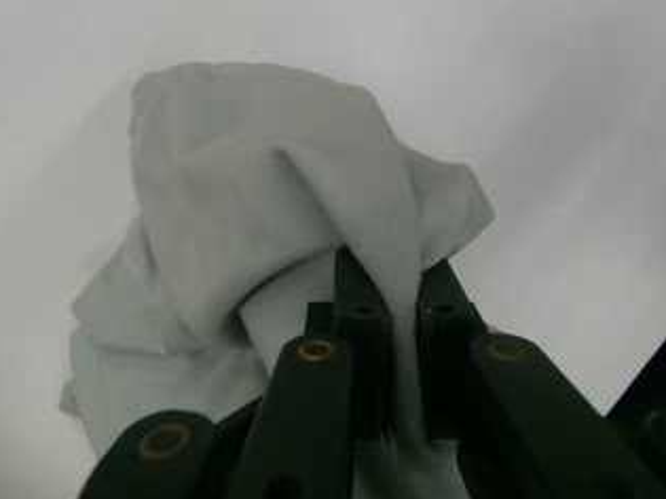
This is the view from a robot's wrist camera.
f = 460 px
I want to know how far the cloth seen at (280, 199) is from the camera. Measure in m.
0.113m.

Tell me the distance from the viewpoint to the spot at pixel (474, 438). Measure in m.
0.071m.

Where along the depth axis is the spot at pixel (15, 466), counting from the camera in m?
0.253m.

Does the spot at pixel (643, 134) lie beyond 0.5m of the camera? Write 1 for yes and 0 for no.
0

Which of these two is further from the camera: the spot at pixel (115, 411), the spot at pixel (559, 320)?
The spot at pixel (559, 320).

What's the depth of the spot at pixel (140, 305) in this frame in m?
0.227m.

